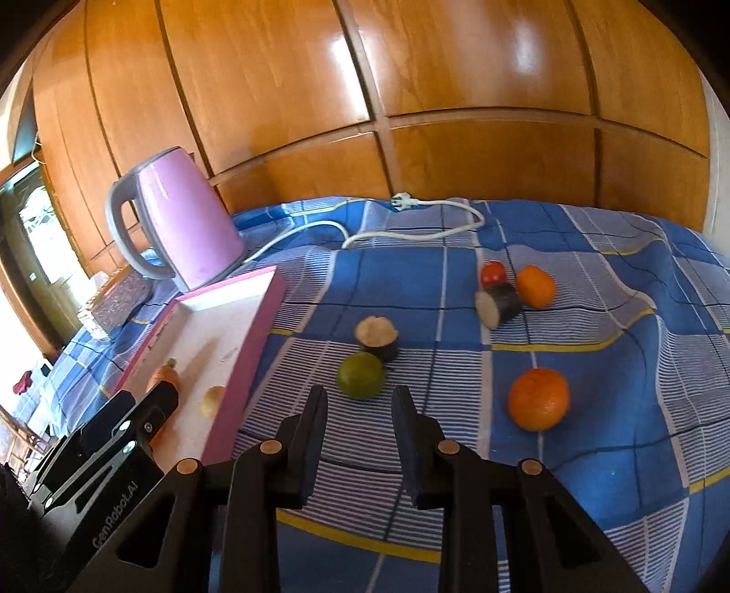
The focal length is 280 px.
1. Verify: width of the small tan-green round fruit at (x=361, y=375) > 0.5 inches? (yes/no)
yes
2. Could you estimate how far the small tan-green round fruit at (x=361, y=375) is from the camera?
around 0.184 metres
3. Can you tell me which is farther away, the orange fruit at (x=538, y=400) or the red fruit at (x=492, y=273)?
the red fruit
